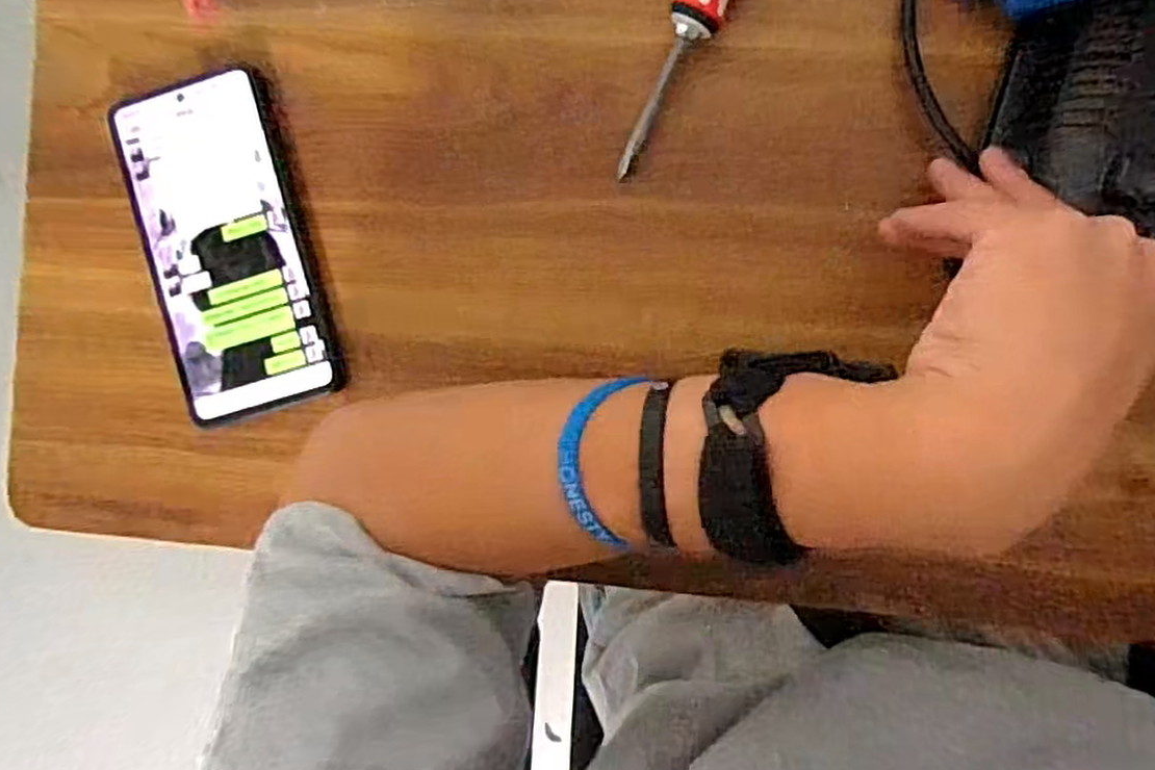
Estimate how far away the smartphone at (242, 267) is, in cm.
36.9
